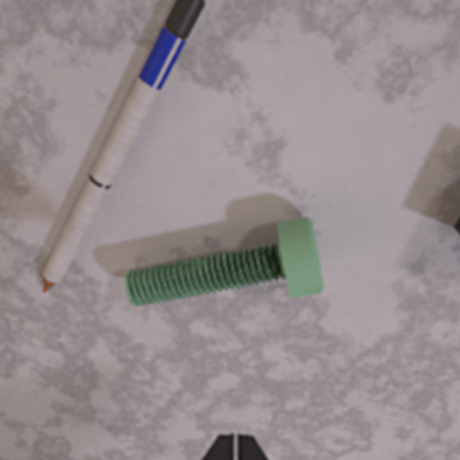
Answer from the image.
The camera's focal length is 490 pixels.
Question: how far up or down should you move the gripper, in its own frame, to line up on the bolt (inches)?
Answer: Roughly 0.5 in up.

Question: Distance from the jaw tips to the bolt along the approach axis (inches)?
Answer: 2.8 in from the fingertips.

Question: left/right distance from the fingertips to pixel (185, 412)
In inches, please.
Answer: I'd say 1.1 in left.

Question: what correction lines the end effector up with the pen? horizontal and vertical
In inches, please.
Answer: Adjust 1.6 in left and 2.5 in up.

Question: Where's pixel (279, 456) relative to the claw, left or right?
Answer: Right!

Question: Would a 8 in advance of the TCP along its approach vector fall short of the pen? Reply YES or NO.
Answer: NO.

